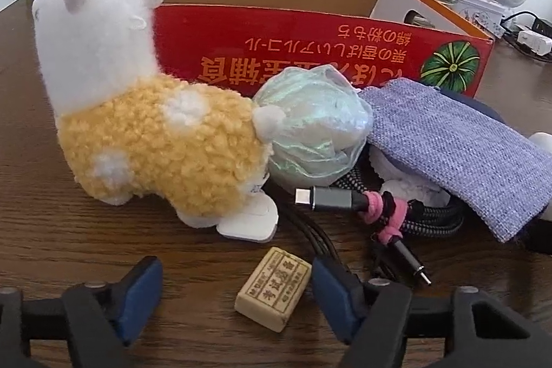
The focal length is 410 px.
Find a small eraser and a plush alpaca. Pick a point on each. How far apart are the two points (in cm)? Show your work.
Small eraser: at (269, 296), depth ~ 15.1 cm
Plush alpaca: at (137, 130), depth ~ 16.2 cm
Offset in the image plane ~ 8.4 cm
Depth offset = 16.2 - 15.1 = 1.1 cm
Straight-line distance = sqrt(offset in the image plane**2 + depth offset**2) = sqrt(8.4**2 + 1.1**2) = 8.5 cm
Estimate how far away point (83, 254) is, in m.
0.172
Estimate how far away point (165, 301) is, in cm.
15.8
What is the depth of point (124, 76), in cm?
16.1
